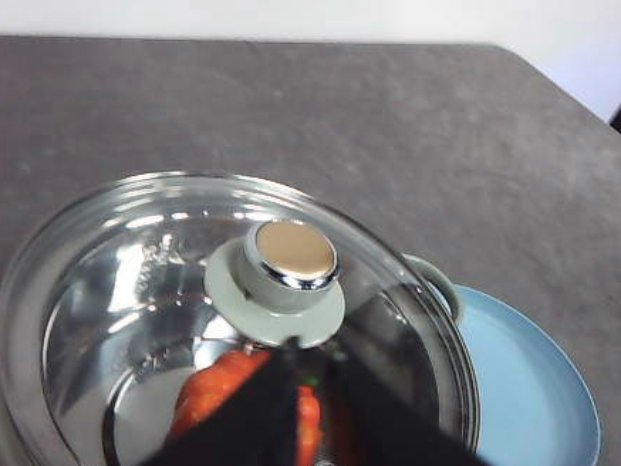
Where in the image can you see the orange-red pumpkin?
(219, 388)

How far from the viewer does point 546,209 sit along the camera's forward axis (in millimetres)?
776

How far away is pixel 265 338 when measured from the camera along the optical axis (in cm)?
28.3

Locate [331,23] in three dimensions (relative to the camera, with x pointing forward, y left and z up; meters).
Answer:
(0.932, -0.031, 0.304)

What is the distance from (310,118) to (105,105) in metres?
0.235

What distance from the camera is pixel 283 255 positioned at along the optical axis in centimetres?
28.8

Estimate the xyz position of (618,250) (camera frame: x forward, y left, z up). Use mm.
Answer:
(756, -360, -21)

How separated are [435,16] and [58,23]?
22.57 inches

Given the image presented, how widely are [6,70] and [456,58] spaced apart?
680mm

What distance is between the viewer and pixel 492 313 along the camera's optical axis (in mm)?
583

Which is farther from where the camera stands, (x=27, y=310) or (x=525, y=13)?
(x=525, y=13)

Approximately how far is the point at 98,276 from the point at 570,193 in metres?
0.649

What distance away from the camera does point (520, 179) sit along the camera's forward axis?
81.2 centimetres

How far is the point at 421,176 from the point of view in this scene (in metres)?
0.748

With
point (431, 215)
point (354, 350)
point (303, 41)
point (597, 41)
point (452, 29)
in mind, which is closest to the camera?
point (354, 350)

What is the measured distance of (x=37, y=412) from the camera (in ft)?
0.884

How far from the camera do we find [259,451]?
0.085m

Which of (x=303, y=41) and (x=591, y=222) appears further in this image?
(x=303, y=41)
